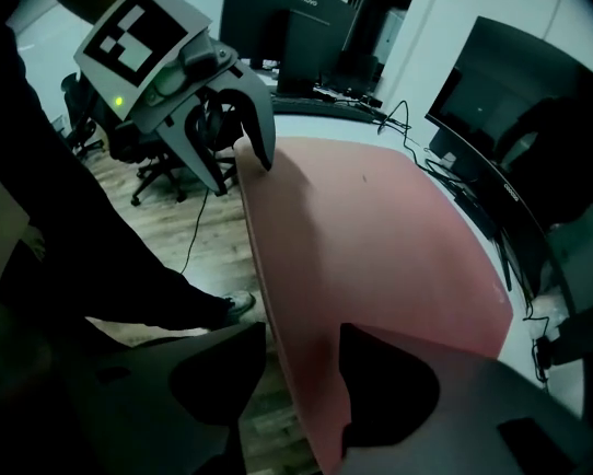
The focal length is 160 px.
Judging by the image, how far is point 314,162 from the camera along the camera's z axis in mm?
227

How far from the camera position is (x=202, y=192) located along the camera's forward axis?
1.215 metres

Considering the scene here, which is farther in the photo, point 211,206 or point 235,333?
point 211,206

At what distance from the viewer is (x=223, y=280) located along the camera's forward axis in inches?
35.27

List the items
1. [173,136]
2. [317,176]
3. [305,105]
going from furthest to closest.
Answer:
[305,105]
[317,176]
[173,136]

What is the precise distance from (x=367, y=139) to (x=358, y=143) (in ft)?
0.241

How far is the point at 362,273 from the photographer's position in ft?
0.455

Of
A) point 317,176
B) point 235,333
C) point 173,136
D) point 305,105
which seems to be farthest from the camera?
point 305,105

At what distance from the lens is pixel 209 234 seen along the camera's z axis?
3.419 ft

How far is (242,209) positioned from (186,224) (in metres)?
0.412

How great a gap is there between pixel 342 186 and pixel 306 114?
30.4cm

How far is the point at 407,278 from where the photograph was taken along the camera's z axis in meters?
0.143

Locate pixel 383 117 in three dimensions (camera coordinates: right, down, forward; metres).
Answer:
(0.328, -0.467, 0.508)

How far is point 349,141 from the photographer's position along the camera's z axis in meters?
0.304

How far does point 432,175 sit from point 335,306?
43.3 cm

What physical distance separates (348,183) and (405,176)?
15.7cm

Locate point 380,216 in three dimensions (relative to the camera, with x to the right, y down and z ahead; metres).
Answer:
(0.102, -0.027, 0.187)

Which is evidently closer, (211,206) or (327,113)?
(327,113)

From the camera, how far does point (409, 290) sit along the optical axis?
0.445 ft

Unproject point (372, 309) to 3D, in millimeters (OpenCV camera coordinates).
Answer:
(62, 59, 121)

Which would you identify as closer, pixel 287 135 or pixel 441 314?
pixel 441 314

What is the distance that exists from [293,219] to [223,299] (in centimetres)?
76.3

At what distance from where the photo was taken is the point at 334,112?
1.279 ft
